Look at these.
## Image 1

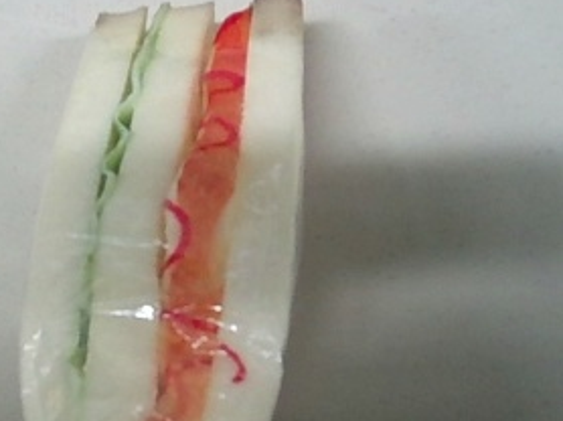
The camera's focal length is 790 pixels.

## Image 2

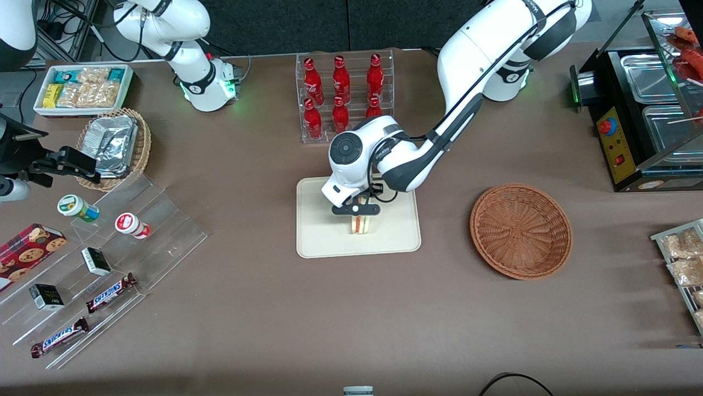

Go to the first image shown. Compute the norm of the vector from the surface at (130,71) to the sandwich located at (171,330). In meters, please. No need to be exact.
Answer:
Around 0.06 meters.
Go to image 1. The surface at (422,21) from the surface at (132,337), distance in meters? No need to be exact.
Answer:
Around 0.12 meters.
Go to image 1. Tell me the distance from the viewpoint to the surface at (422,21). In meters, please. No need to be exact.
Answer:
Around 0.20 meters.
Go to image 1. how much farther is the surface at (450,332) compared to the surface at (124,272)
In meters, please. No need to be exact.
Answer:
Around 0.09 meters.
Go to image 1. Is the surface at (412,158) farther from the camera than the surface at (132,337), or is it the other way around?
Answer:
The surface at (412,158).
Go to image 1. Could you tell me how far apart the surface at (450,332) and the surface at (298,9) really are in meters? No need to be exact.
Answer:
Around 0.10 meters.
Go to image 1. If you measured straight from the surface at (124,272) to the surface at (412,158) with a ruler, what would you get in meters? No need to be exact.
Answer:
Around 0.10 meters.
